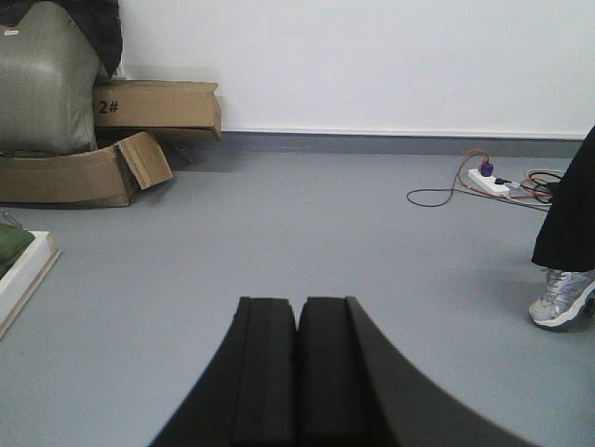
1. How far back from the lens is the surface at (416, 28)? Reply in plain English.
From where the picture was taken, the surface at (416, 28) is about 2.0 m away.
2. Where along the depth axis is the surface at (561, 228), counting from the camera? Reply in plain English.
The camera sees the surface at (561, 228) at a depth of 1.2 m.
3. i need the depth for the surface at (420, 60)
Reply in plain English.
From the viewpoint of this photo, the surface at (420, 60) is 2.1 m away.
